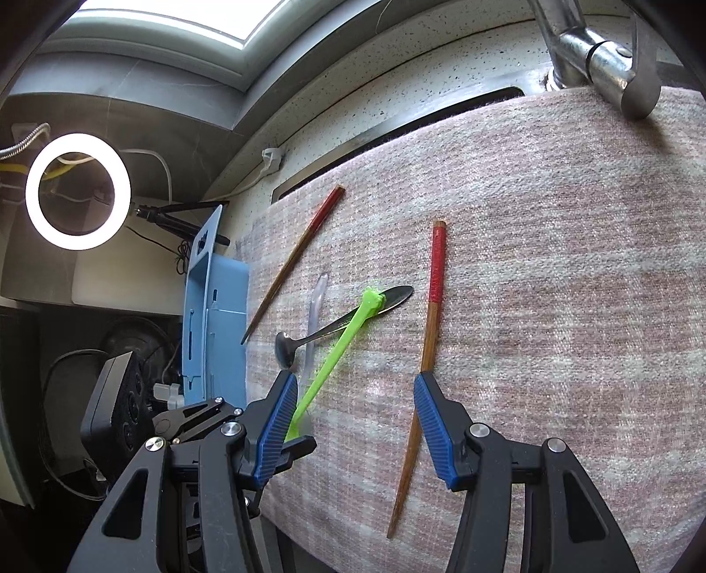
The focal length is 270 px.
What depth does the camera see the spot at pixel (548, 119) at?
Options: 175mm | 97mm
97mm
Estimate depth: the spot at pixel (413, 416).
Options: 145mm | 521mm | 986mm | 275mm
145mm
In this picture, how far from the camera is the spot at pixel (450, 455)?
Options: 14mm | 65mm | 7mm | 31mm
65mm
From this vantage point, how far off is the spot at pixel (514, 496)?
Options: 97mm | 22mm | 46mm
97mm
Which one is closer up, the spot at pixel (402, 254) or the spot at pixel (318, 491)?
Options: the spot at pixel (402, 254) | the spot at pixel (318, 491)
the spot at pixel (402, 254)
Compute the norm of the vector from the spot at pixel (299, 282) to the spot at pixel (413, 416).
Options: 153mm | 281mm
153mm
